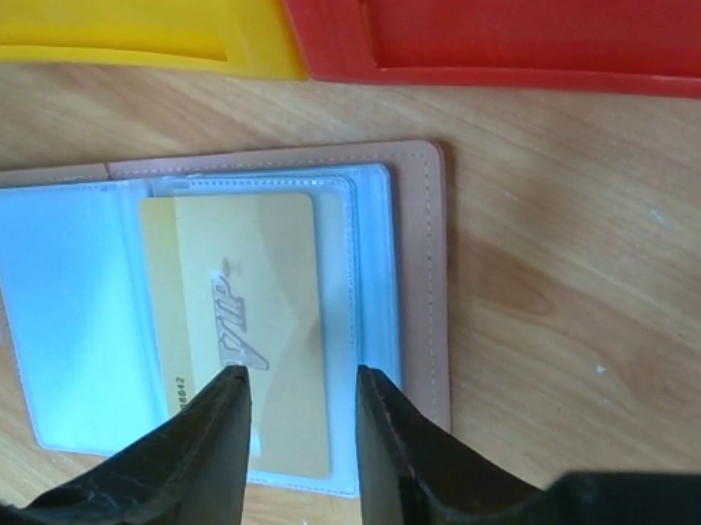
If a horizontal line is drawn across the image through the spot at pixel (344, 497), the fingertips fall above it.
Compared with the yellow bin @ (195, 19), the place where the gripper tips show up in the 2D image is lower.
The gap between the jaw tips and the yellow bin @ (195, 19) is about 0.083 metres.
